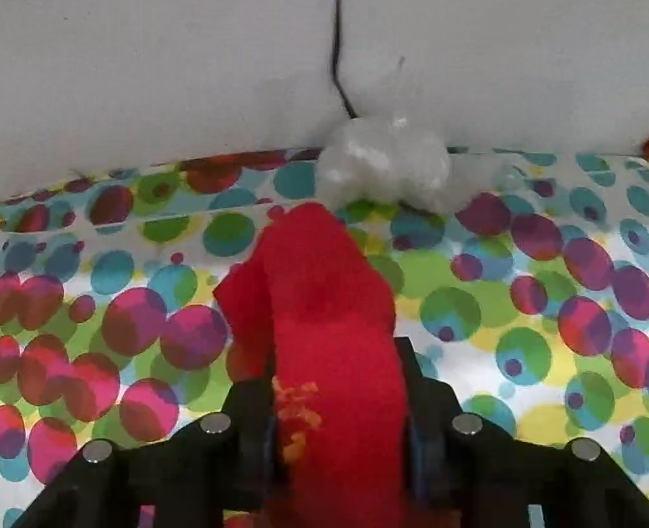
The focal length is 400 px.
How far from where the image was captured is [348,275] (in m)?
0.113

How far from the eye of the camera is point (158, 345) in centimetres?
14.6

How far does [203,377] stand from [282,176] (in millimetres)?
103

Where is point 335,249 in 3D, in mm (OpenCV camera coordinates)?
(3, -4, 120)

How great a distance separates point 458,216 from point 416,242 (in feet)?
0.087

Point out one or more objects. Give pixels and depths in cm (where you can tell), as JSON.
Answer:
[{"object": "dotted cloth", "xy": [606, 313], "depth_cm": 14.2}, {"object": "red sock", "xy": [328, 313], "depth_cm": 10.3}, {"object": "clear crumpled plastic bag", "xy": [386, 171]}]

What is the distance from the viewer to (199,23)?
0.460 feet

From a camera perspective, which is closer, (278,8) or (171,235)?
(278,8)

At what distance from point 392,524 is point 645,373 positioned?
13.1cm

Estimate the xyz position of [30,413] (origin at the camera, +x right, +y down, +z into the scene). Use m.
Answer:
(-0.126, 0.066, 0.128)

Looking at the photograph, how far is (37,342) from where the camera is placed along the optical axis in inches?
5.74

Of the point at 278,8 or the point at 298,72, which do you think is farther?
the point at 298,72

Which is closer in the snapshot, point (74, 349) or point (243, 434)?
point (243, 434)

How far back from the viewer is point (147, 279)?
0.164 m

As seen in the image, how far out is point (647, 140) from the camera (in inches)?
7.55

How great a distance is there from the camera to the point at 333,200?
0.574ft

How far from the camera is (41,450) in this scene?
119mm
